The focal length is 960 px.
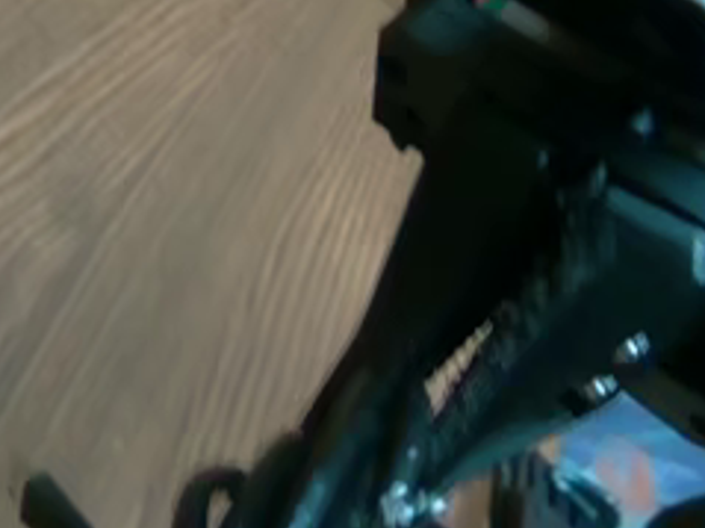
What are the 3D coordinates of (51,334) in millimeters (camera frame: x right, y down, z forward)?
(-134, 32, 414)

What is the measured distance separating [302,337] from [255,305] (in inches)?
1.46

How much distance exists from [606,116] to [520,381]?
0.048 meters

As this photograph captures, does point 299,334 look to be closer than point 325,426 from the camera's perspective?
No

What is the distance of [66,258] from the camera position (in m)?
0.445

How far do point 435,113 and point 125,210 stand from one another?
1.083ft

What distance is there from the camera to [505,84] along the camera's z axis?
0.178m

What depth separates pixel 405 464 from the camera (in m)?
0.161

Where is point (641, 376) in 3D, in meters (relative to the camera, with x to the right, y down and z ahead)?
(0.055, 0.022, 0.210)

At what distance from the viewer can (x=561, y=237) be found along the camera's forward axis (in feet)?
0.571

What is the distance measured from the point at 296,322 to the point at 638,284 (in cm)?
40.4

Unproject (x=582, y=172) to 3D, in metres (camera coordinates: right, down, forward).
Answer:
(0.037, -0.016, 0.174)

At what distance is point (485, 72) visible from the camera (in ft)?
0.588

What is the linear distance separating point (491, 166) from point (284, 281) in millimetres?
404

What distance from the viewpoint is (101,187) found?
1.603 ft

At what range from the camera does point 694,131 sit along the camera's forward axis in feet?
0.581

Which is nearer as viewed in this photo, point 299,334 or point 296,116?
point 299,334

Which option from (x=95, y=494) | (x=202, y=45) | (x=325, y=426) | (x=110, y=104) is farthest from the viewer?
(x=202, y=45)

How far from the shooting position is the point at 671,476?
3.797ft

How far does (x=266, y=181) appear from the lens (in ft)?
2.008

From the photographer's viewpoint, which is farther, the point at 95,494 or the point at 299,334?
the point at 299,334

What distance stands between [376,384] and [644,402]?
0.079m

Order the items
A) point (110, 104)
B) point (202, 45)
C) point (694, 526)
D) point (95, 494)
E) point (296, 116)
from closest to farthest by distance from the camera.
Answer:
point (95, 494), point (694, 526), point (110, 104), point (202, 45), point (296, 116)
